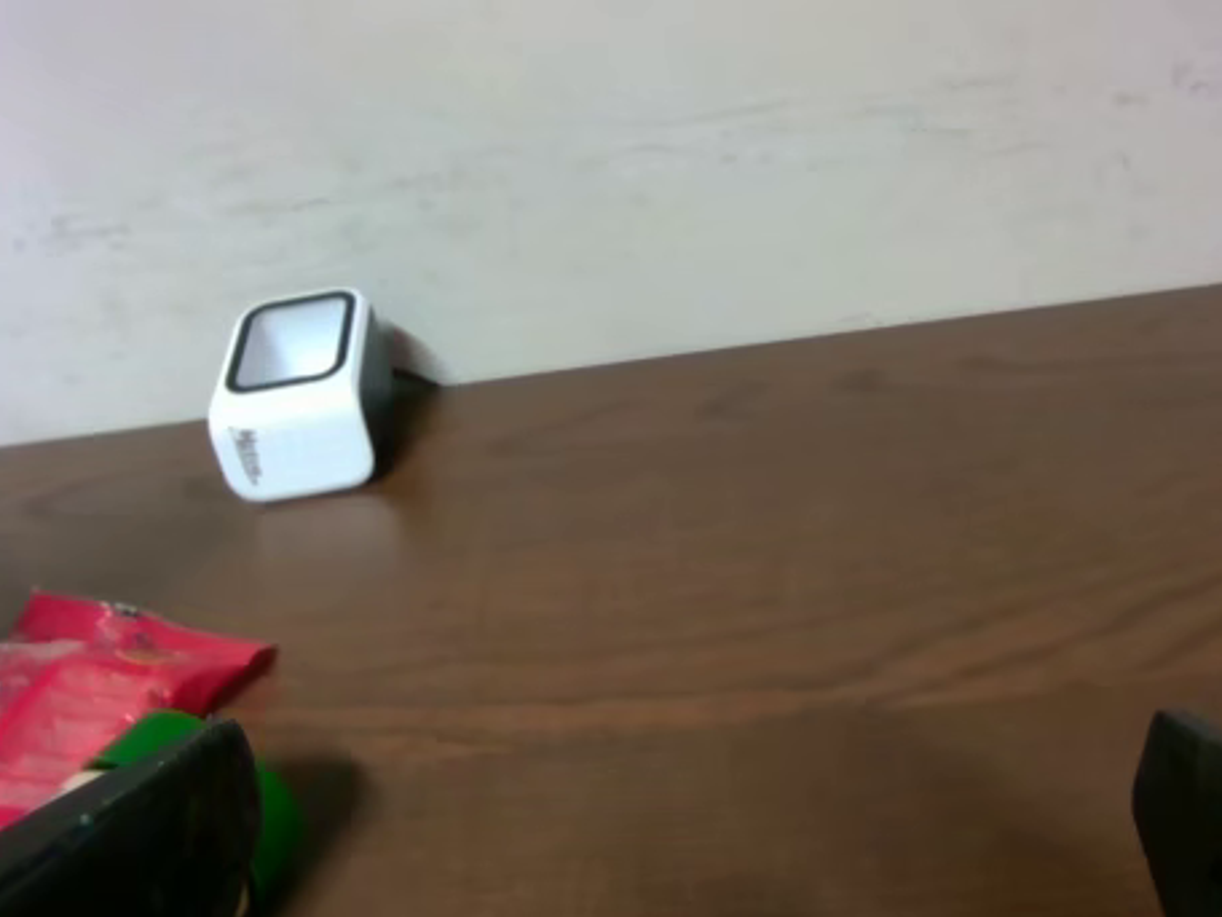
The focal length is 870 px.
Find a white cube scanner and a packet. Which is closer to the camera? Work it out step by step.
White cube scanner: at (298, 414), depth ≈ 48.2 cm
Packet: at (95, 666), depth ≈ 34.1 cm
Compare the depths: 34.1 < 48.2
Answer: packet
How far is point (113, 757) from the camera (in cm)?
25.6
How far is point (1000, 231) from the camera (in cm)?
57.0
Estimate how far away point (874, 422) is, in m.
0.49
